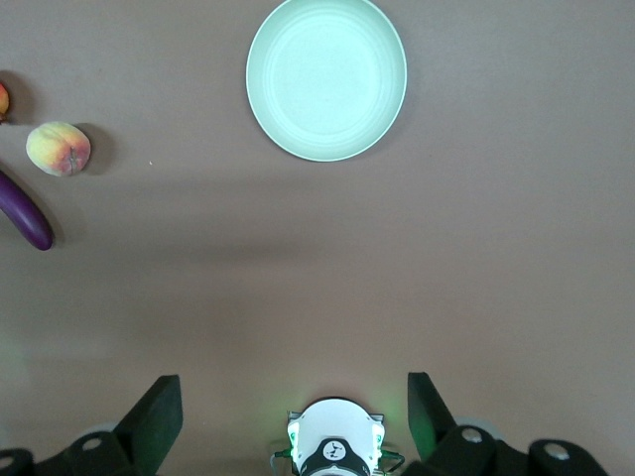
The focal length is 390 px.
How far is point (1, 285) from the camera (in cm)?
69.5
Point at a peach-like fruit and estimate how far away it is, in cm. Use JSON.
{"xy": [59, 148], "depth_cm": 54.1}
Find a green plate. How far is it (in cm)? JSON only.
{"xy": [326, 78], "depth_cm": 55.3}
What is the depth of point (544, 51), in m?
0.53
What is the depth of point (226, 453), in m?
0.80
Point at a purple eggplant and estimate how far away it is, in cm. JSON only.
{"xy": [29, 217], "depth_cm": 62.4}
